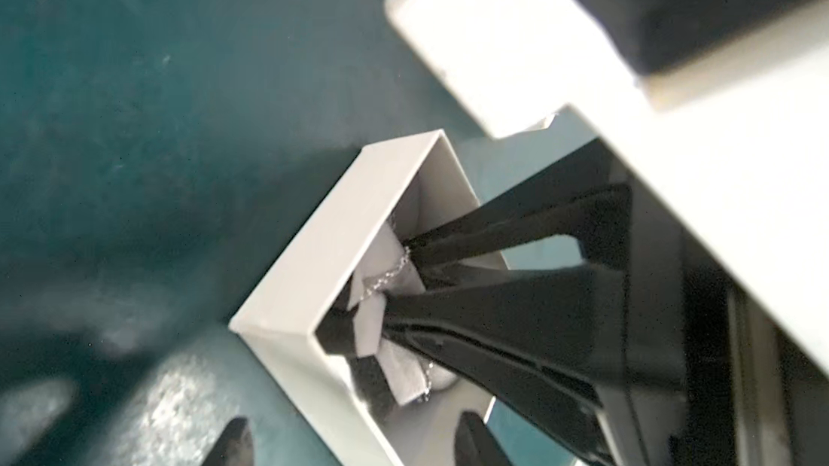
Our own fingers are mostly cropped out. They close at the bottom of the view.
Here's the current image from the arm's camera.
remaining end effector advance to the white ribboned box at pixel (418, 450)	0.03 meters
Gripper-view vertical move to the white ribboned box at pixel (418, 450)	down
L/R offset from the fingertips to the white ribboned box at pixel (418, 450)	right by 0.02 meters
